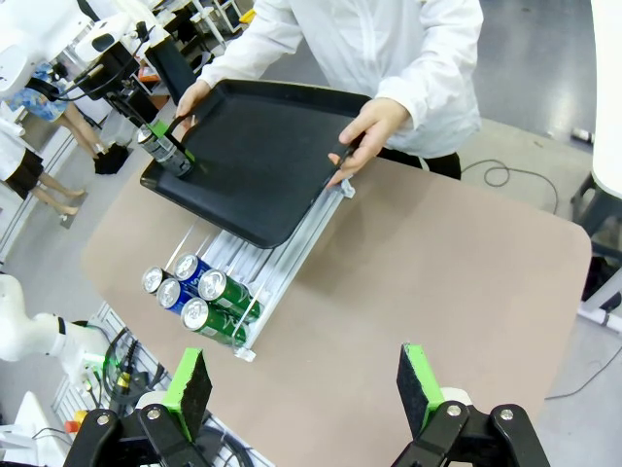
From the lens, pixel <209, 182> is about 60 cm away.
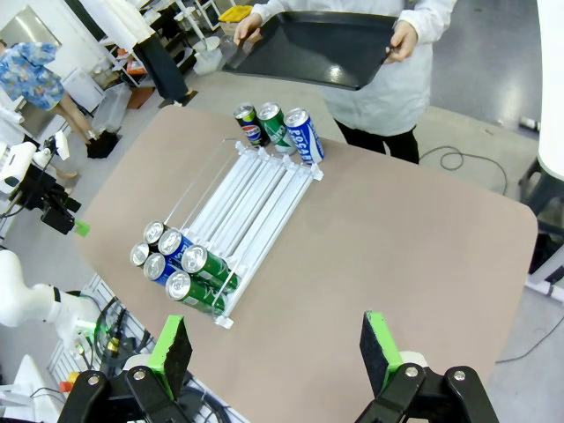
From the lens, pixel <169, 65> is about 225 cm away.
